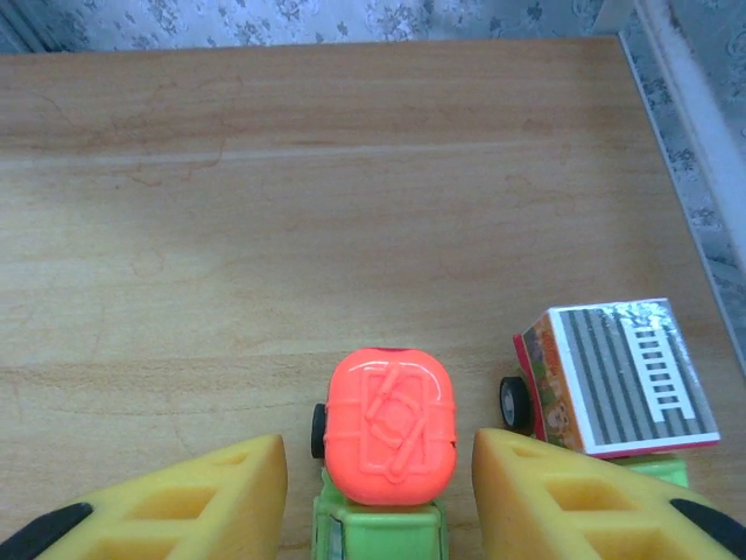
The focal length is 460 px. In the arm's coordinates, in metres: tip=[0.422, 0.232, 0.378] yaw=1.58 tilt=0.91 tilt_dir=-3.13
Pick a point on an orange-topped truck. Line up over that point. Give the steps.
Orange-topped truck: pixel (391, 431)
Spot straight below the gripper: (379, 452)
Gap right in the image ~ 0.002 m
Gap up in the image ~ 0.003 m
Image right, in the arm's axes = (cos(yaw), sin(yaw)) = (cos(1.58), sin(1.58)) = (-0.009, 1.000)
Image up, in the arm's axes = (-sin(yaw), cos(yaw)) = (-1.000, -0.009)
Move = gap right * image right + gap up * image up = 0.002 * (-0.009, 1.000) + 0.003 * (-1.000, -0.009) = (-0.003, 0.002) m
New position = tip + move = (0.422, 0.232) + (-0.003, 0.002) = (0.419, 0.234) m
Length of the move = sqrt((-0.003)**2 + 0.002**2) = 0.004 m
Already lined up (within 0.02 m)? 0.004 < 0.02, so yes
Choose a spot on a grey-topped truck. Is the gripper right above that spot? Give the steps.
Grey-topped truck: pixel (618, 378)
Spot straight below the gripper: (379, 452)
Gap right in the image ~ 0.046 m
Gap up in the image ~ 0.012 m
Image right, in the arm's axes = (cos(yaw), sin(yaw)) = (cos(1.58), sin(1.58)) = (-0.009, 1.000)
Image up, in the arm's axes = (-sin(yaw), cos(yaw)) = (-1.000, -0.009)
Move = gap right * image right + gap up * image up = 0.046 * (-0.009, 1.000) + 0.012 * (-1.000, -0.009) = (-0.012, 0.046) m
New position = tip + move = (0.422, 0.232) + (-0.012, 0.046) = (0.410, 0.278) m
Length of the move = sqrt((-0.012)**2 + 0.046**2) = 0.048 m
Lined up (within 0.02 m)? 0.048 >= 0.02, so no
